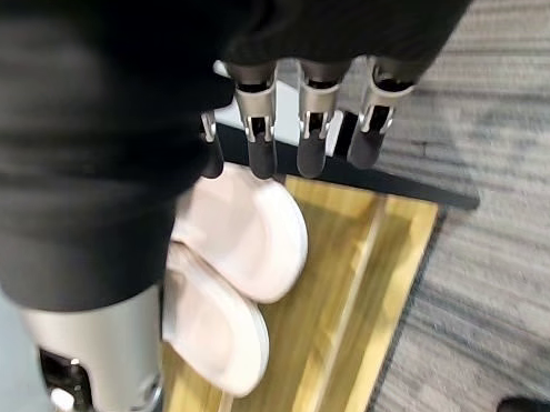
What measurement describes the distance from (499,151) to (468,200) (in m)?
0.106

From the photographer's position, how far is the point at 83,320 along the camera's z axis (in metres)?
0.056

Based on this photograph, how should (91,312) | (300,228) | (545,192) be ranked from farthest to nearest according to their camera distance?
(545,192)
(300,228)
(91,312)

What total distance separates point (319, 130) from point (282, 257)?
0.121 meters

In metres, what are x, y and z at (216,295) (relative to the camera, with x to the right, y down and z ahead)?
(-0.049, 0.076, 0.287)

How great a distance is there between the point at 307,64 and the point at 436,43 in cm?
5.0

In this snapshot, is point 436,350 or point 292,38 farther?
point 436,350

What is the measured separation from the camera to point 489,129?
2.058 feet

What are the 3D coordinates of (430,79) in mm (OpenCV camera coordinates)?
(281, -227, 697)

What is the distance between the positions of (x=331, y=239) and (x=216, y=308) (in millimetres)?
207

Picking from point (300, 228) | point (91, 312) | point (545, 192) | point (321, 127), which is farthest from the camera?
point (545, 192)

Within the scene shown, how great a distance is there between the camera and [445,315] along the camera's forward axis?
635 mm

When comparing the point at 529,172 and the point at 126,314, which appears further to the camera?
the point at 529,172

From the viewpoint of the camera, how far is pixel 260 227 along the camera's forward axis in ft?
0.901

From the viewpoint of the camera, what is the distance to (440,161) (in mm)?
671

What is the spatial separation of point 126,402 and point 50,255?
0.130 ft

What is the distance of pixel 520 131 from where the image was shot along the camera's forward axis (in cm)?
59.9

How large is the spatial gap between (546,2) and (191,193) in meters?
0.621

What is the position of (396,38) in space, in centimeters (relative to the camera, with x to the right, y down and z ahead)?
(2.3, -3.2, 7.5)

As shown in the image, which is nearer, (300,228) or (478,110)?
(300,228)

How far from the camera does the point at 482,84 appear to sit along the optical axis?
2.103 ft

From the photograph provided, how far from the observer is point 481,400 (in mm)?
584

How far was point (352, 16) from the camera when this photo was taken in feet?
0.220
